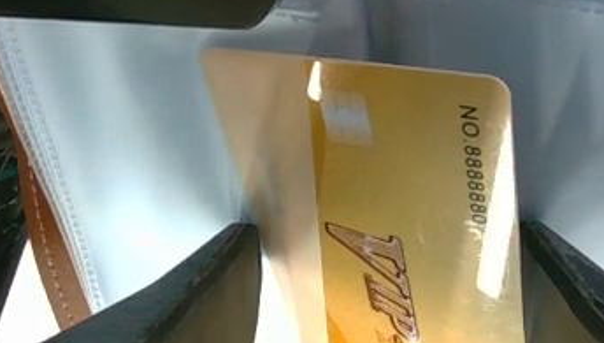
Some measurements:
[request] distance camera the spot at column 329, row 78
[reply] I'd estimate 12.6 centimeters.
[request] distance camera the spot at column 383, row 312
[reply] I'd estimate 14.9 centimeters.
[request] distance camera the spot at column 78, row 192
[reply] I'd estimate 15.4 centimeters.
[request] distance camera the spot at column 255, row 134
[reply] I'd estimate 14.0 centimeters.
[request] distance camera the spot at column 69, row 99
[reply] I'd estimate 14.2 centimeters.
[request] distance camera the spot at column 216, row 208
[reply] I'd estimate 15.4 centimeters.
